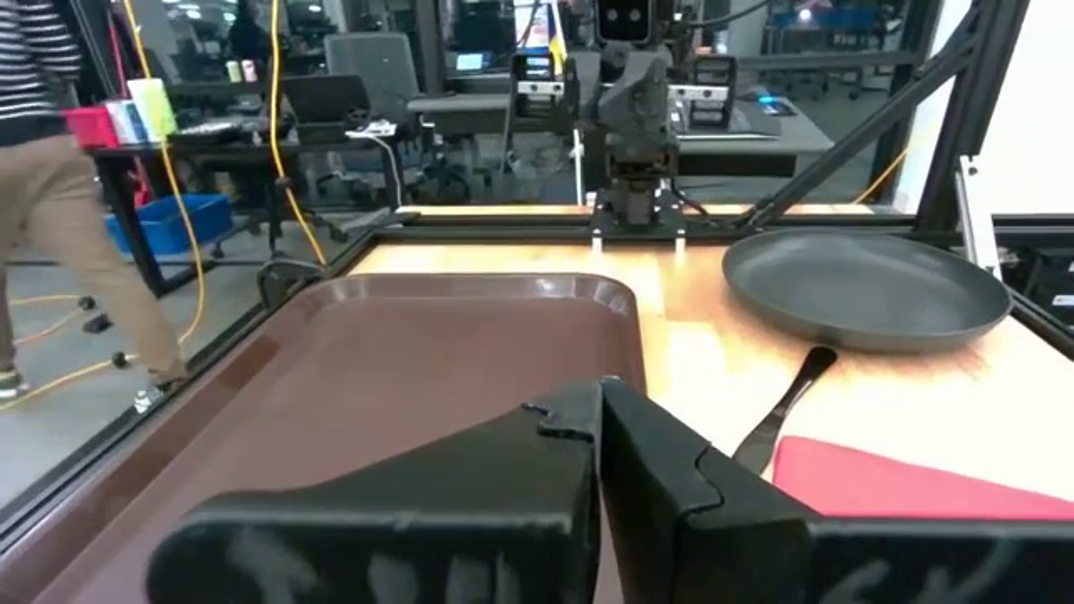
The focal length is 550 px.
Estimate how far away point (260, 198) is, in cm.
363.1
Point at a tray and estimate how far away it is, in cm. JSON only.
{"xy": [393, 358], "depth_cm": 50.3}
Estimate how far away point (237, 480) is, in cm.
36.9
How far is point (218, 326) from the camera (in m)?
2.641
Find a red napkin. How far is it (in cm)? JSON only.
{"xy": [851, 484], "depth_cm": 32.8}
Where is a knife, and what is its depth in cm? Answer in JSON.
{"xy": [755, 450], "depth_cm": 37.3}
